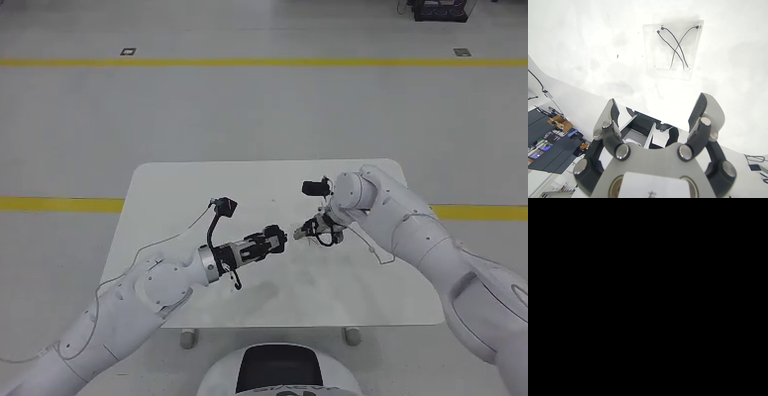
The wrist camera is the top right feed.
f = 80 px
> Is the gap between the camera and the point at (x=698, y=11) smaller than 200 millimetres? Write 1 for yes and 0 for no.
1
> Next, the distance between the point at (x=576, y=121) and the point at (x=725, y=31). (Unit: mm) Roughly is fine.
4295 millimetres
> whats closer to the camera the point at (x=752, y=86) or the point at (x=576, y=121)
the point at (x=752, y=86)
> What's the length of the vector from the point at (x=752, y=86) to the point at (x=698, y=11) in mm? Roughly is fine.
176 millimetres
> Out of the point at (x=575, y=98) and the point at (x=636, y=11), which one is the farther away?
the point at (x=575, y=98)
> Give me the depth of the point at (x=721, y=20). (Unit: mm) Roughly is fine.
131 millimetres
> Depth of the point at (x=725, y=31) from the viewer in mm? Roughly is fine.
136 millimetres
